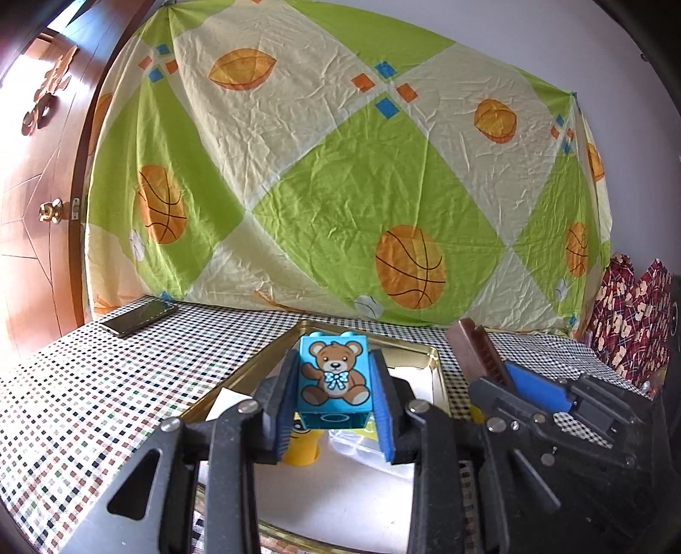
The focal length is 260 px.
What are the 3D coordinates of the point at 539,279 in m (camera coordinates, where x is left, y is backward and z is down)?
(-0.525, -0.508, -0.030)

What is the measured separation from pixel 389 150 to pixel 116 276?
0.667 meters

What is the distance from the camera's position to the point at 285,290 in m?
0.511

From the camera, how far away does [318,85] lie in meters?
0.383

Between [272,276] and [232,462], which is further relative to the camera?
[272,276]

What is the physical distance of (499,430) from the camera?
6.0 centimetres

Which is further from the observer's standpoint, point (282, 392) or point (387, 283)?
point (387, 283)

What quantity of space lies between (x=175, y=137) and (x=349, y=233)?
0.412 meters

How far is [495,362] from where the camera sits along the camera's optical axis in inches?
5.12

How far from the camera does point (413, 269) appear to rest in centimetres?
48.4

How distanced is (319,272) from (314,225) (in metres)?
0.092

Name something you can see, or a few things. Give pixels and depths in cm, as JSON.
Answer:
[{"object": "hanging sheet", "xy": [341, 171], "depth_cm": 43.0}]

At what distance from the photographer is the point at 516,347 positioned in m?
0.470

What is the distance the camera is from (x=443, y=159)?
0.434m

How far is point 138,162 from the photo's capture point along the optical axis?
38.2 cm

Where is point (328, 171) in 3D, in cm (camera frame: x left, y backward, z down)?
(0.8, -42.9, -21.4)

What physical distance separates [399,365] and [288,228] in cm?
30.2

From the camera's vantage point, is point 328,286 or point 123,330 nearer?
point 123,330
